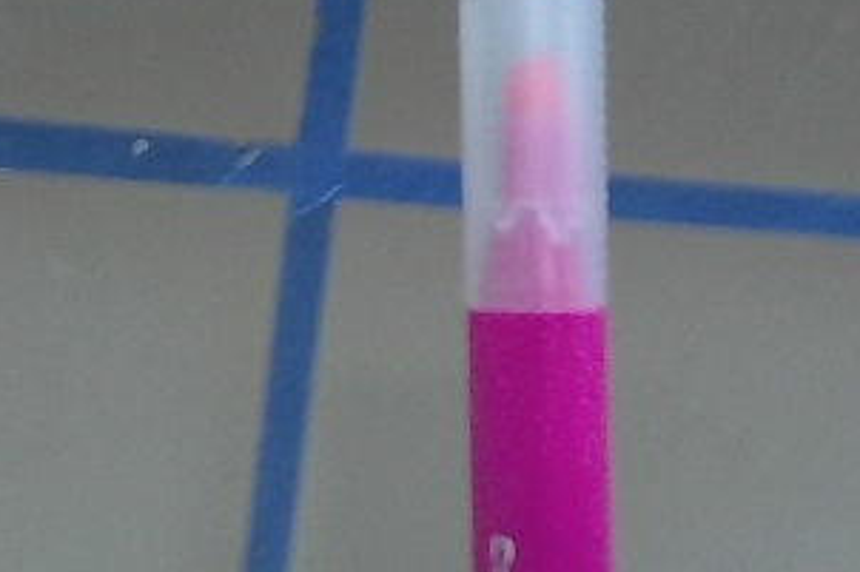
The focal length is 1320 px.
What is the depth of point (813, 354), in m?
0.306
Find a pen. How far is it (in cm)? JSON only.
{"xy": [531, 18], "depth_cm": 13.7}
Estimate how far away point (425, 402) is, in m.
0.283
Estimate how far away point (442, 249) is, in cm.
27.7
